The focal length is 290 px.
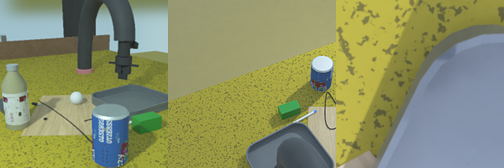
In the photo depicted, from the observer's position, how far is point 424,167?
188mm

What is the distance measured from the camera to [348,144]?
187mm

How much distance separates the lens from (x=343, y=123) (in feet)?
0.60

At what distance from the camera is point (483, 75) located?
0.17 metres

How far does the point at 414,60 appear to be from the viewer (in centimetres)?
16.7

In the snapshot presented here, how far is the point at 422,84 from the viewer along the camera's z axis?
143 mm

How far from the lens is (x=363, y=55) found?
166mm

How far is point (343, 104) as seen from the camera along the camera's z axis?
177 millimetres

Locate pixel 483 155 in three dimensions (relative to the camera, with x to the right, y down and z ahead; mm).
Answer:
(41, 45, 184)

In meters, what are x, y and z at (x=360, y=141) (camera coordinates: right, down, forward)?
(-0.038, 0.037, 0.186)

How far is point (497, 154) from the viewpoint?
0.18 metres

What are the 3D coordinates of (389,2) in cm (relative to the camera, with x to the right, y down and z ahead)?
(-1.6, -4.4, 15.5)
